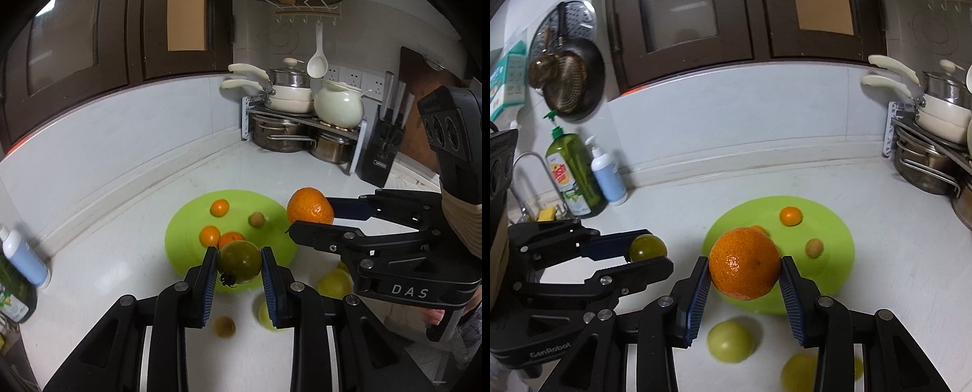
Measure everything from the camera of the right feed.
| the large orange @ (744,263) depth from viewpoint (centimeters) | 9.9 |
| pixel (851,319) camera depth (centimeters) | 5.8 |
| more remote of pixel (619,76) and the brownish fruit @ (814,248) | pixel (619,76) |
| range to the plate @ (837,250) (centimeters) | 26.0 |
| pixel (731,169) observed depth (centimeters) | 52.1 |
